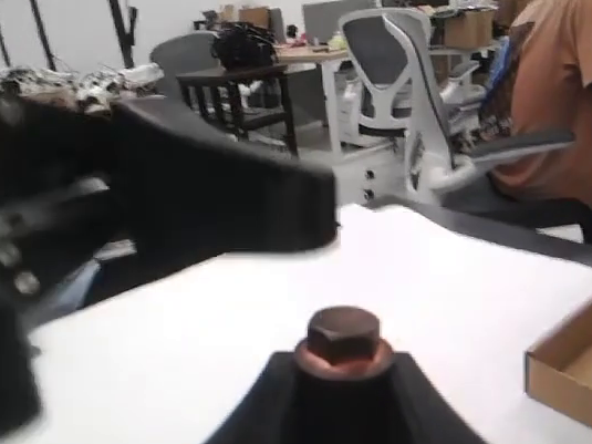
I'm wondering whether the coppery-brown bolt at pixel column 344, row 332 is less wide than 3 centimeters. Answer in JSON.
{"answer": true}
